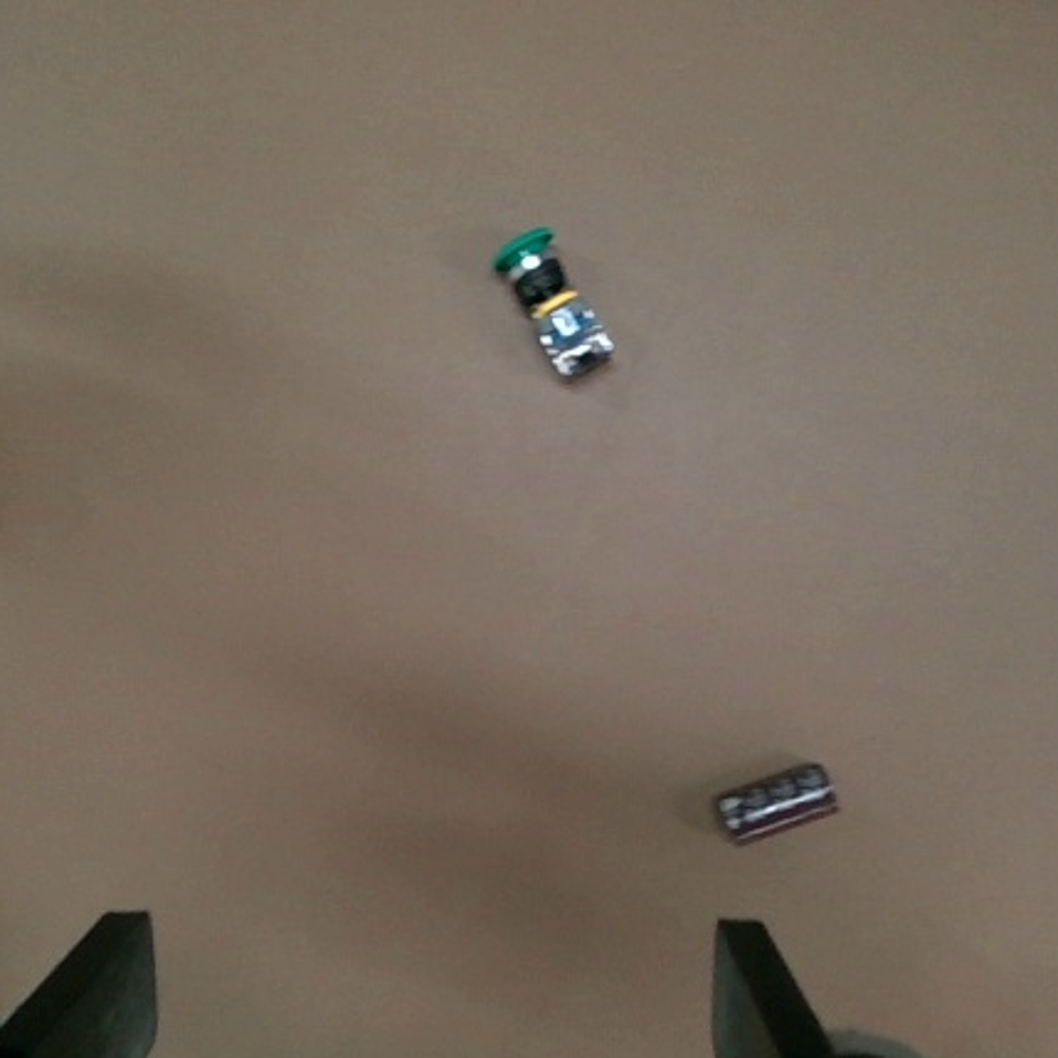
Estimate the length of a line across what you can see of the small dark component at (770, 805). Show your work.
True size ≈ 6.5 cm
Opposite edges: (721, 823), (833, 783)
Size in pixels = √((833 - 721)² + (823 - 783)²) = 119 px
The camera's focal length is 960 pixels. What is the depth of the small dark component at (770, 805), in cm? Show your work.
Distance from the camera = focal length × true size / size in pixels = 960 × 6.5 / 119 = 52.4 cm
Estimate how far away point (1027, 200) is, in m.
0.516
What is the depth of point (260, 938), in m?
0.590
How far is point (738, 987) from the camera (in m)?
0.131
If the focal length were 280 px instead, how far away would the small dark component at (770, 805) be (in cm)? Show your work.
Distance from the camera = focal length × true size / size in pixels = 280 × 6.5 / 119 = 15.3 cm
